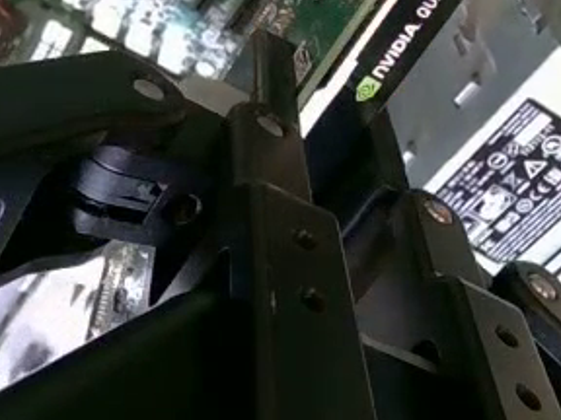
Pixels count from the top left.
Which has more distance from the camera: the point at column 197, row 175 or the point at column 528, row 154?

The point at column 528, row 154.

How far does the camera sit from the point at column 491, row 374? Report lengths in inches.

The point at column 491, row 374 sits about 3.5 inches away.

What's the length of the vector from the point at column 528, row 154 to the point at column 4, row 199? Report lengths in inches.

Roughly 8.9 inches.

I'd like the distance from the camera to the point at column 304, row 263. Report lengths in inches.

3.6 inches, roughly.

Along the viewing direction, how far away is the point at column 433, row 354? Report lengths in inches.

Roughly 4.0 inches from the viewpoint.

Range to the point at column 92, row 94? Report lengths in inches.

Looks like 3.9 inches.

From the camera, how far is the point at column 4, row 199? Report lengths in inches.

Somewhere near 3.7 inches.

